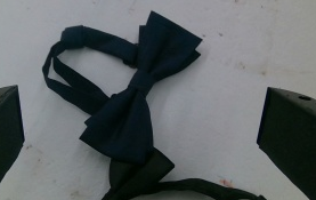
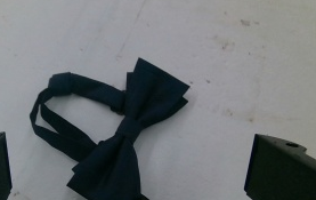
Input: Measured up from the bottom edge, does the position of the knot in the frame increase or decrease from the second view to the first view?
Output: Increase.
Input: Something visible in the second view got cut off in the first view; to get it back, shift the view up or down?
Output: Up.
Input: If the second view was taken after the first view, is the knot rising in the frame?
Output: No.
